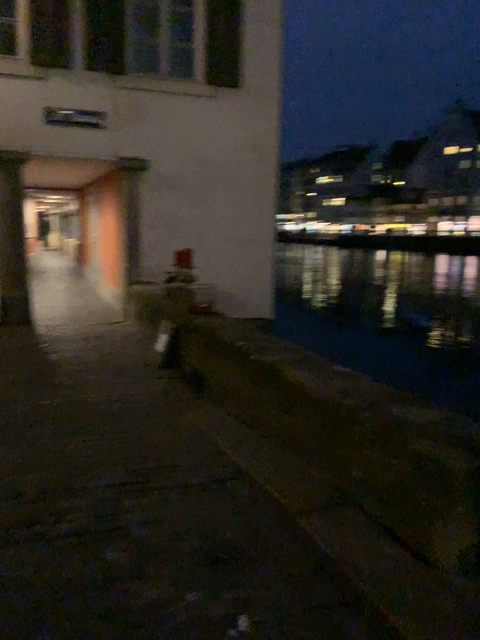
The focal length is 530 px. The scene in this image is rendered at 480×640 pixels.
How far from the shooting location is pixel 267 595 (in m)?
2.03

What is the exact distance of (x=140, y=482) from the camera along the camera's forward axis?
2900 mm

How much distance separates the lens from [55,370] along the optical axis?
4969mm

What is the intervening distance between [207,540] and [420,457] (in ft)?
3.31

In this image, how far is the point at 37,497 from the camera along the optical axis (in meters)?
2.66

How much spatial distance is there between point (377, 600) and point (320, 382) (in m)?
1.29

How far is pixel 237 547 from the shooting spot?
2336mm

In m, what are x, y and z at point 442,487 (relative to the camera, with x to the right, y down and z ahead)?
(0.81, 0.69, 2.10)

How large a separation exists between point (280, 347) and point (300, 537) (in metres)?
1.61

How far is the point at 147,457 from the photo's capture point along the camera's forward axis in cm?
324

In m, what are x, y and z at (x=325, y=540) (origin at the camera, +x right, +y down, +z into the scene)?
(0.38, 1.00, 2.33)

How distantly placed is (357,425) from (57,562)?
1479 mm

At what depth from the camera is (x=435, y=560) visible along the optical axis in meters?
2.10

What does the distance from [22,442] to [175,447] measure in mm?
954

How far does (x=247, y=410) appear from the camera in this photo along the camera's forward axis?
3898 mm

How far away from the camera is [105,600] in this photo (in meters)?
1.93

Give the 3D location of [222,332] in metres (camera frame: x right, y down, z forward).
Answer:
(-0.14, 0.17, 4.49)
